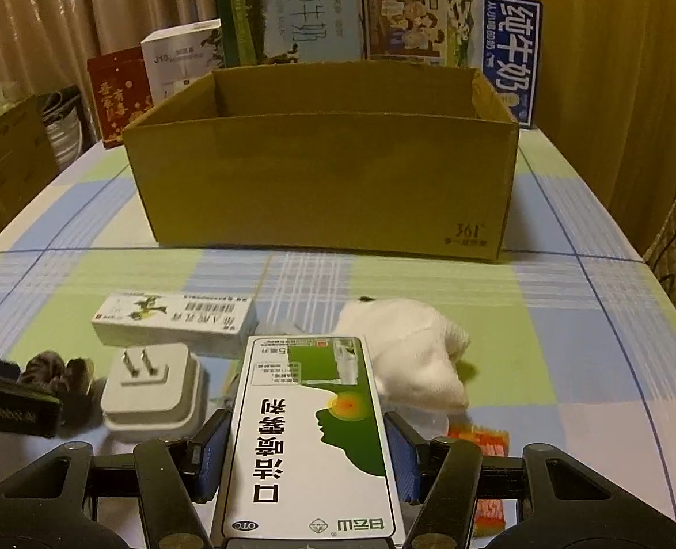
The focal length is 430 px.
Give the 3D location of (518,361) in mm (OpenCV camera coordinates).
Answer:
(128, 58, 280)

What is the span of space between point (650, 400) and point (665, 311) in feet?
0.387

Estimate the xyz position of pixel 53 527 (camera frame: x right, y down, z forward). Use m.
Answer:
(-0.044, 0.039, 0.047)

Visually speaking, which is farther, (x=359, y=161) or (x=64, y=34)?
(x=64, y=34)

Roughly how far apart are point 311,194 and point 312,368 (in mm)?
234

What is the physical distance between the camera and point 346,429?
11.4cm

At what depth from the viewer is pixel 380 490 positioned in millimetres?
94

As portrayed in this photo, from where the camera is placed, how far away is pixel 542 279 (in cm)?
34.9

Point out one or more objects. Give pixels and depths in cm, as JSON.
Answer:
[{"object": "open cardboard box", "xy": [326, 178], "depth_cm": 34.1}, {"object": "green-and-white medicine box", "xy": [308, 437], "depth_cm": 11.1}]

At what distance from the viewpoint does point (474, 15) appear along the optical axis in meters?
0.543

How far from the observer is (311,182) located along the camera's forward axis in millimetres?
345

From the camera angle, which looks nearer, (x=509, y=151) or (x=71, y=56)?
(x=509, y=151)

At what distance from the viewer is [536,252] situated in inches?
14.97

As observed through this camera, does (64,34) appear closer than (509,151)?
No

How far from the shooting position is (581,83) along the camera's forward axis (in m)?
0.666

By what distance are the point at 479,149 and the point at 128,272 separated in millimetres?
332

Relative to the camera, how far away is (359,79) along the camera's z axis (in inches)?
18.75

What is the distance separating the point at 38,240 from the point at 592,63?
0.946m
